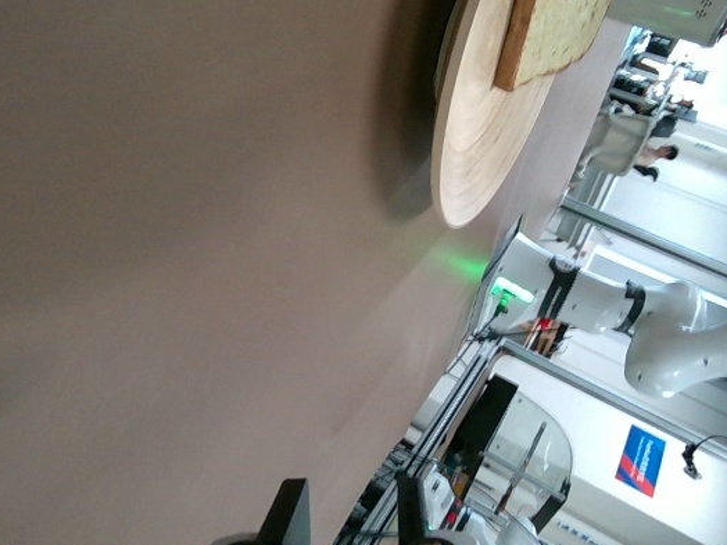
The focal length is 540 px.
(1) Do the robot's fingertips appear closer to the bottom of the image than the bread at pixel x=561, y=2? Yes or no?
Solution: Yes
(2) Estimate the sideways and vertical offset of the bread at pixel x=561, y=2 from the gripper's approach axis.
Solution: 15.2 cm to the right, 28.7 cm up
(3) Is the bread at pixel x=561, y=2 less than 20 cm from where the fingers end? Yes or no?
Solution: No
